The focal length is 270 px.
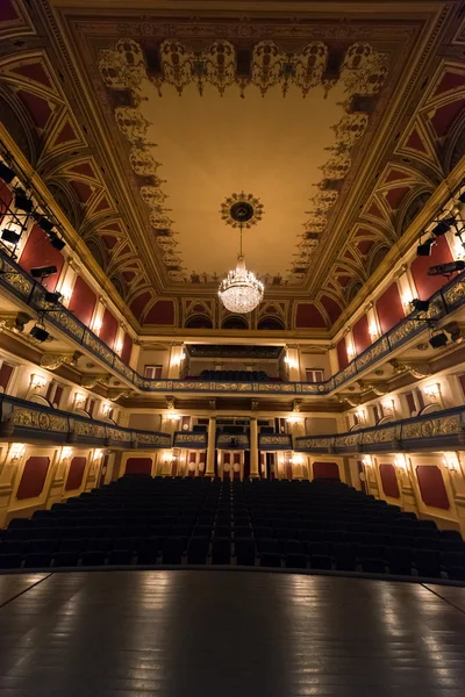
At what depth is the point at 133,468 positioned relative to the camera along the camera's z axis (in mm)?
13492

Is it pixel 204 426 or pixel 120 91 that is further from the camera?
pixel 204 426

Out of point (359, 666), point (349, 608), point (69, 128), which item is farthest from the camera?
point (69, 128)

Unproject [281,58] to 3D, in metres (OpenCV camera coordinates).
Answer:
(1.14, -6.69, 6.33)

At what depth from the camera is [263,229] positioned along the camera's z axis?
36.5ft

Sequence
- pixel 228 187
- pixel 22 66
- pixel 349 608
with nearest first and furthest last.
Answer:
pixel 349 608
pixel 22 66
pixel 228 187

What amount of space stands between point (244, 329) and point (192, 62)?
1178 centimetres

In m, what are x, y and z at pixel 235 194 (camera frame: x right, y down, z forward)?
(0.10, -5.36, 9.55)

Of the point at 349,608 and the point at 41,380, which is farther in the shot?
the point at 41,380

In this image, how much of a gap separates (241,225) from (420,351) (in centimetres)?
770

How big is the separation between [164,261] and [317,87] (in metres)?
8.73

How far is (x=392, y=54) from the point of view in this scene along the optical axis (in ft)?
20.0

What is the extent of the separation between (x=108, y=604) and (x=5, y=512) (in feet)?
22.0

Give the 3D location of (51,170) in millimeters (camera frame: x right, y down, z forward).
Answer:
(-5156, -5090, 7832)

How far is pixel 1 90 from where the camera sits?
640cm

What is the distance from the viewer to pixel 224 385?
47.9 ft

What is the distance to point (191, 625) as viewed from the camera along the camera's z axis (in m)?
2.34

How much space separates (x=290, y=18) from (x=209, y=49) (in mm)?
1785

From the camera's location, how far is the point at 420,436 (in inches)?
274

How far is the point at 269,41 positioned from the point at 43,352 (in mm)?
9979

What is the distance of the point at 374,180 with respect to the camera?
28.3 ft

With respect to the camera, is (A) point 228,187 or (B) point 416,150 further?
(A) point 228,187

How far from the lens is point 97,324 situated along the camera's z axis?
11.5 m
